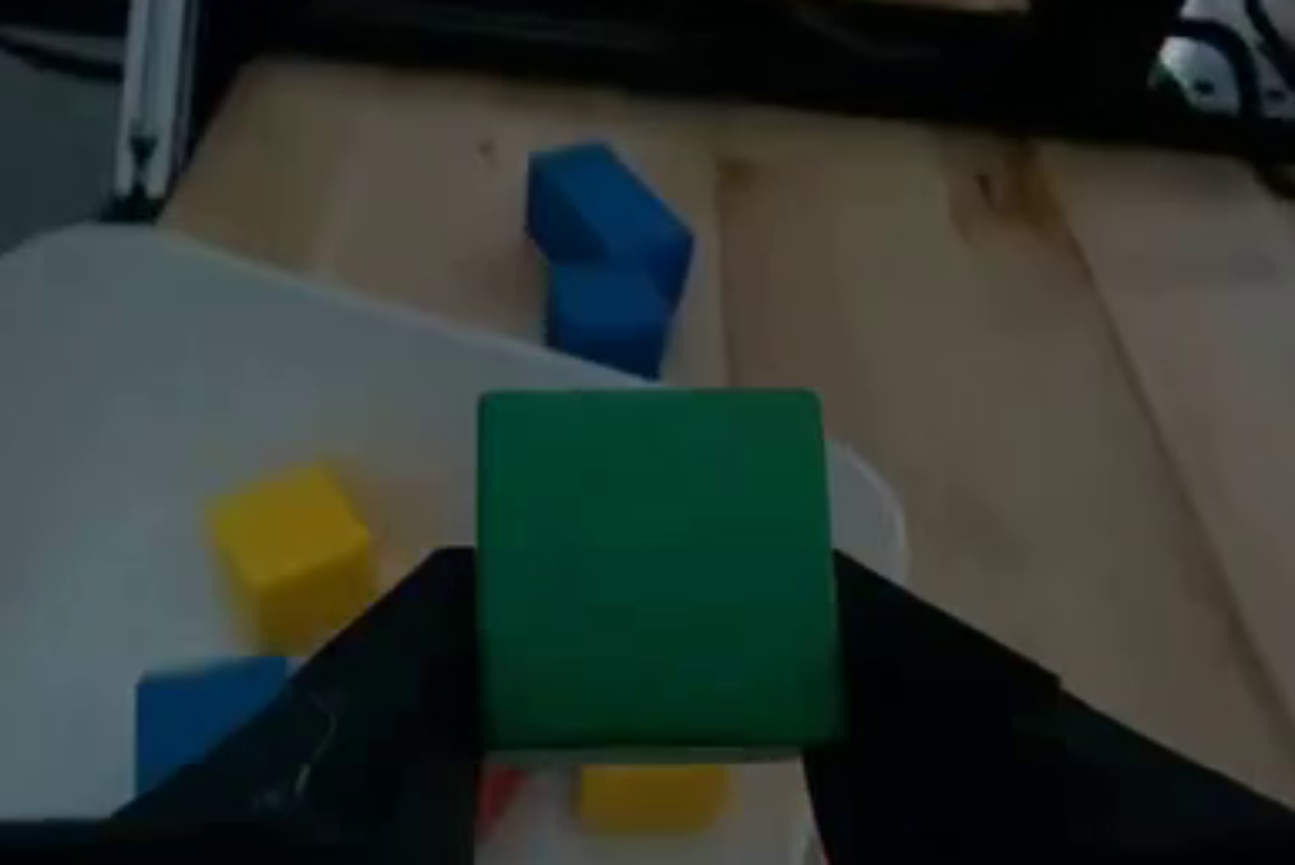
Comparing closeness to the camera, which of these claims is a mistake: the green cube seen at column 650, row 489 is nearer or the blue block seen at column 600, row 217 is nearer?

The blue block is nearer

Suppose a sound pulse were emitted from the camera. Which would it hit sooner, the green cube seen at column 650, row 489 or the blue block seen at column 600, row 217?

The green cube

